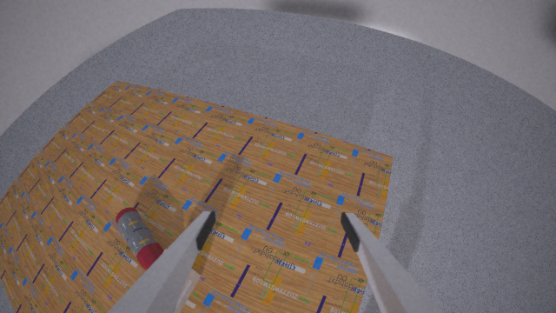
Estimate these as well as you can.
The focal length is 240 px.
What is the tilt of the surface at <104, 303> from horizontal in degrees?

approx. 0 degrees

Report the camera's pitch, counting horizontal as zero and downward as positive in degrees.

approx. 49 degrees

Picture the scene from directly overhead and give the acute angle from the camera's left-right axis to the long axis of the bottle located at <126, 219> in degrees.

approx. 42 degrees

